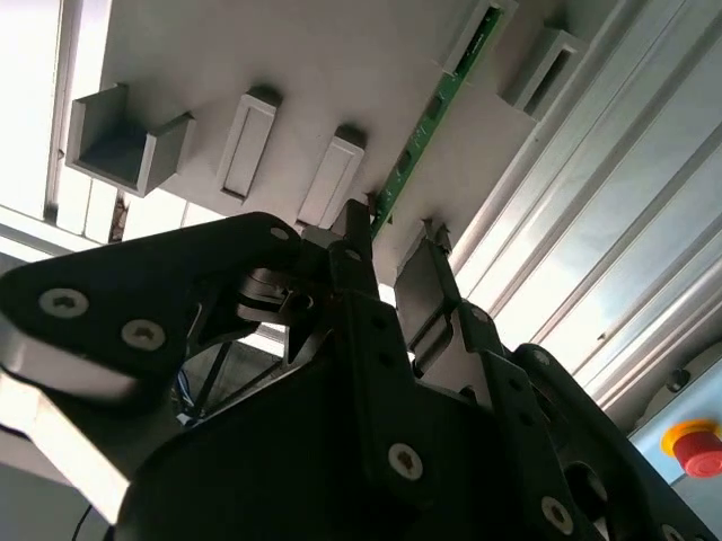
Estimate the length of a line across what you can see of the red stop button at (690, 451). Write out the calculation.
Real size ≈ 3.4 cm
Endpoints: (690, 419), (690, 476)
Apparent size = 476 - 419 = 57 px
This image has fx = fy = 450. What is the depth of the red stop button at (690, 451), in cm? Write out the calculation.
Depth = focal length * real size / apparent size = 450 * 3.4 / 57 = 26.8 cm
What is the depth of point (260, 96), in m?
0.216
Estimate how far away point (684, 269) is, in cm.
26.9
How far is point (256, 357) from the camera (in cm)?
143.1
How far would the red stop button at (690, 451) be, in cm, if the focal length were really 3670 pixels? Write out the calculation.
Depth = focal length * real size / apparent size = 3670 * 3.4 / 57 = 218.9 cm
